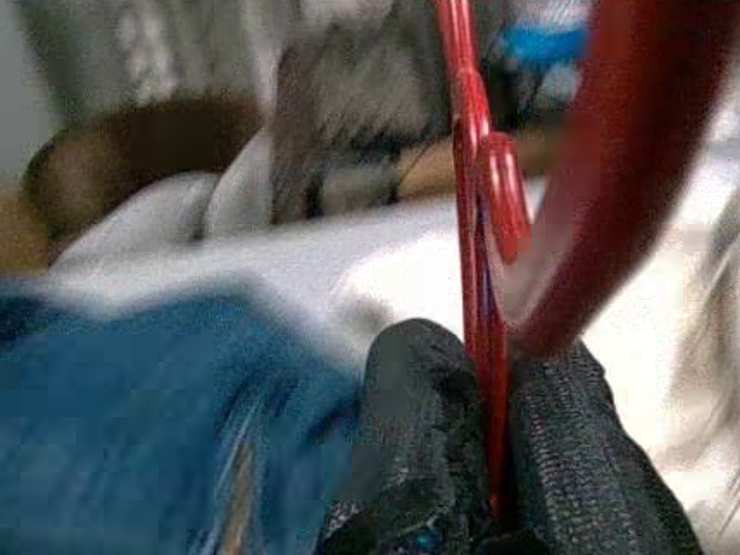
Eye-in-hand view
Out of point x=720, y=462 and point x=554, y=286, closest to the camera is point x=554, y=286.
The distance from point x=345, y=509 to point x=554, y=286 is 2.7 cm.
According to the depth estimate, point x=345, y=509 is 6.2 cm from the camera.
